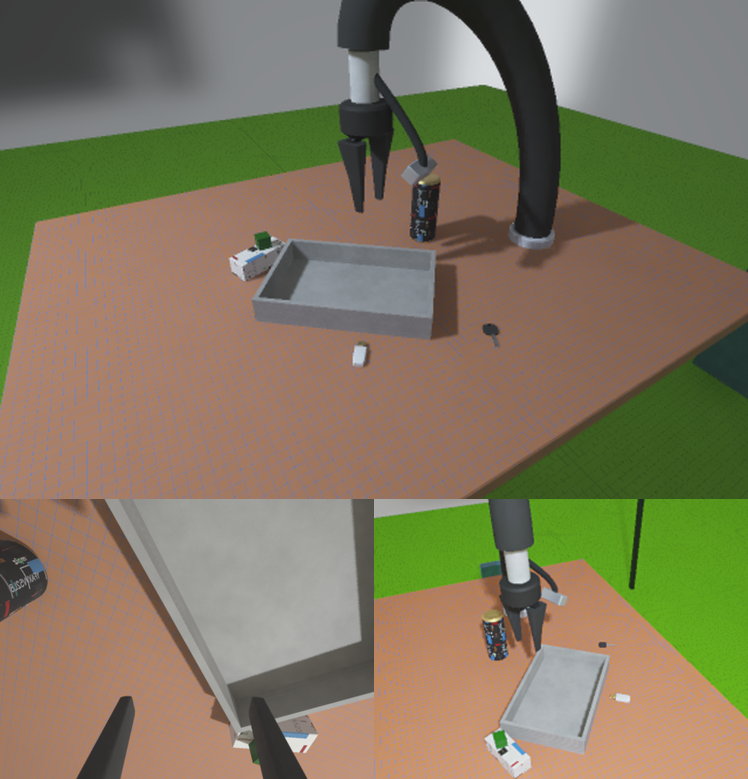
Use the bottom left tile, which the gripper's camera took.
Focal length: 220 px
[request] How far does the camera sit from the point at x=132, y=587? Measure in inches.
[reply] 8.3
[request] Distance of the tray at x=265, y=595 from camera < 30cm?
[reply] yes
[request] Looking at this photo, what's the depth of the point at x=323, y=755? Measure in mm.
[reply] 353
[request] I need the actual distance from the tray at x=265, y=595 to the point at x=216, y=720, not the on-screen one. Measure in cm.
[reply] 18.9
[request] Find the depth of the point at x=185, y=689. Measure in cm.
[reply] 28.0
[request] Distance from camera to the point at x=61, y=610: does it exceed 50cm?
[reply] no
